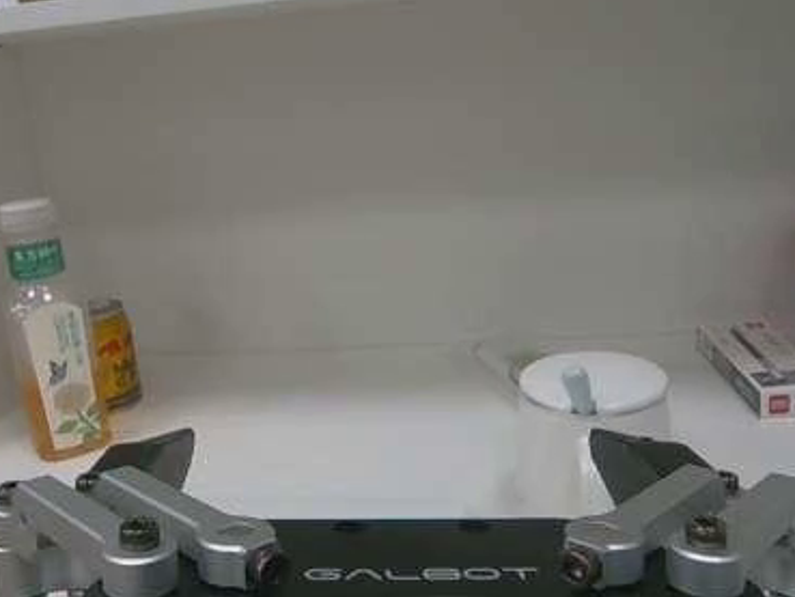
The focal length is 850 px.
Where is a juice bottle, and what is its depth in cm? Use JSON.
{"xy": [48, 324], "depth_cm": 64.4}
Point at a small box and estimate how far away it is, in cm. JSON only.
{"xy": [770, 373], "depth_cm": 63.8}
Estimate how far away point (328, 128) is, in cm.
79.6
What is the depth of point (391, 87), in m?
0.777
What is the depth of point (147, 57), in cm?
80.4
